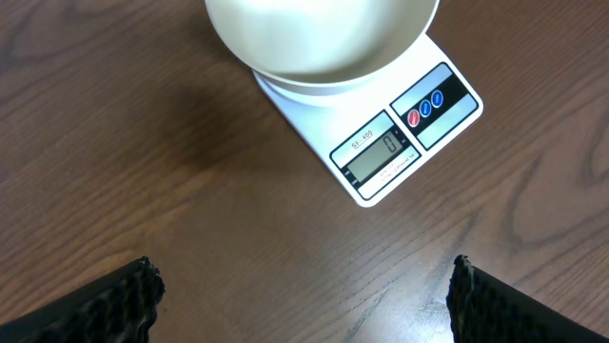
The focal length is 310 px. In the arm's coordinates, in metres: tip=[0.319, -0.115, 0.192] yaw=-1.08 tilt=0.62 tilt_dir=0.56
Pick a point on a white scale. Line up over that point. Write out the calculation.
White scale: at (375, 129)
Where the gripper would land: (315, 241)
Error right in the image ≈ 0.055 m
Error up in the image ≈ 0.103 m
Image right, in the arm's axes = (cos(yaw), sin(yaw)) = (cos(-1.08), sin(-1.08)) = (0.471, -0.882)
Image up, in the arm's axes = (-sin(yaw), cos(yaw)) = (0.882, 0.471)
Move = error right * image right + error up * image up = 0.055 * (0.471, -0.882) + 0.103 * (0.882, 0.471) = (0.117, 0.000) m
Target = tip + move = (0.319, -0.115) + (0.117, 0.000) = (0.436, -0.115) m
Distance to move = sqrt(0.117^2 + 0.000^2) = 0.117 m
Lined up before moving (within 0.02 m)? 0.117 >= 0.02, so no
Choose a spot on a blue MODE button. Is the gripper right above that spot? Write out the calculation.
Blue MODE button: at (436, 95)
Where the gripper would land: (315, 241)
Error right in the image ≈ 0.112 m
Error up in the image ≈ 0.136 m
Image right, in the arm's axes = (cos(yaw), sin(yaw)) = (cos(-1.08), sin(-1.08)) = (0.471, -0.882)
Image up, in the arm's axes = (-sin(yaw), cos(yaw)) = (0.882, 0.471)
Move = error right * image right + error up * image up = 0.112 * (0.471, -0.882) + 0.136 * (0.882, 0.471) = (0.173, -0.035) m
Target = tip + move = (0.319, -0.115) + (0.173, -0.035) = (0.492, -0.150) m
Distance to move = sqrt(0.173^2 + (-0.035)^2) = 0.177 m
Lined up (within 0.02 m)? 0.177 >= 0.02, so no
